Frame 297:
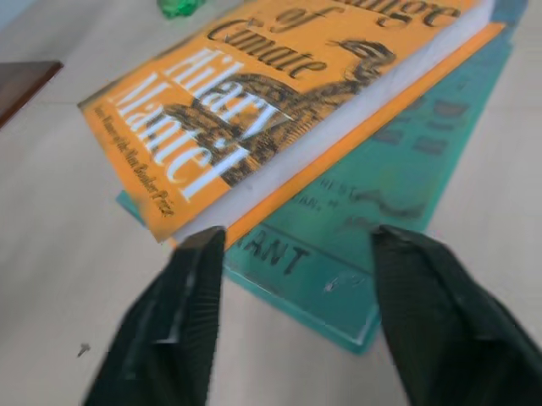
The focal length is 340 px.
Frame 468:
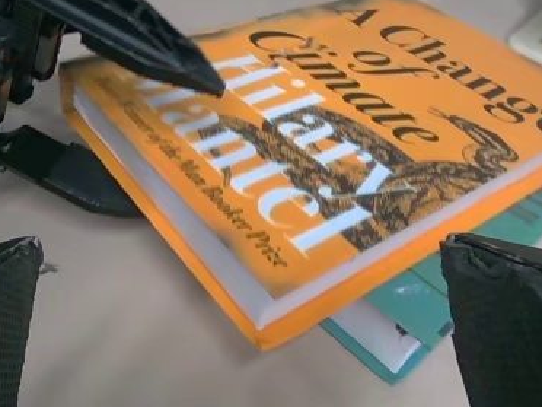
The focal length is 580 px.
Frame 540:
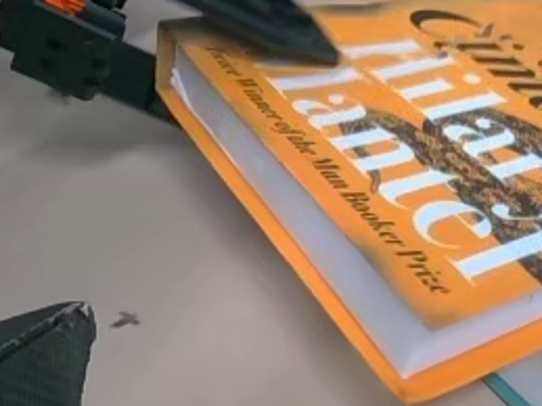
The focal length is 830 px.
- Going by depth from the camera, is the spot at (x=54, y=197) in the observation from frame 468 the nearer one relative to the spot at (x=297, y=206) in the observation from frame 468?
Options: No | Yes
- No
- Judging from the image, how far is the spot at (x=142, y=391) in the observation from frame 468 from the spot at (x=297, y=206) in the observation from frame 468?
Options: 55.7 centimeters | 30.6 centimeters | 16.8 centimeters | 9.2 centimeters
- 9.2 centimeters
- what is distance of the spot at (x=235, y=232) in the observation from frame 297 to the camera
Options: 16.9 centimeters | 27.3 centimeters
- 16.9 centimeters
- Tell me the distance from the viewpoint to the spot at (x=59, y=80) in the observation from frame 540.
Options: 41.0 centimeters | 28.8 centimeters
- 28.8 centimeters
